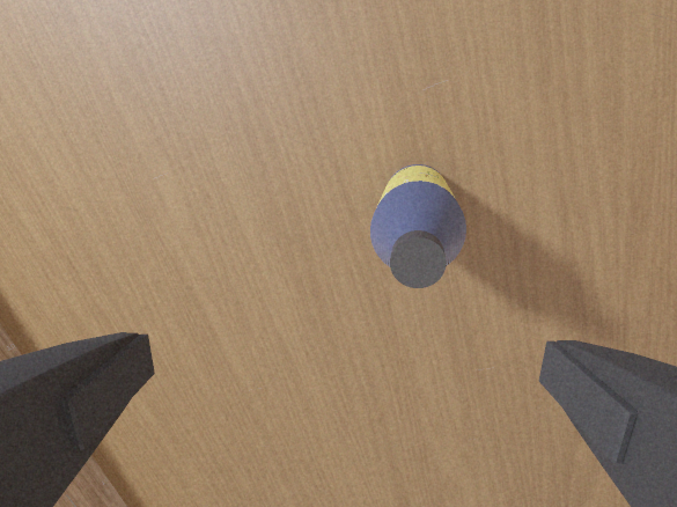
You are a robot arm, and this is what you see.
Q: Given 1200 millimetres, is the point at column 79, row 325 nearer the camera than that? Return a boolean.
A: true
Q: closer to camera: the point at column 360, row 272 or the bottle near column 418, row 214? Reply in plain English.
A: The bottle near column 418, row 214, by the look of it.
Q: Which is closer to where the photo was taken from, the point at column 648, row 130 or the point at column 435, row 250? Answer in a sentence.
A: The point at column 435, row 250 sits closer.
Q: In this photo, does the point at column 200, row 111 lie less than 200 millimetres from the point the shot was taken from? Return a boolean.
A: false
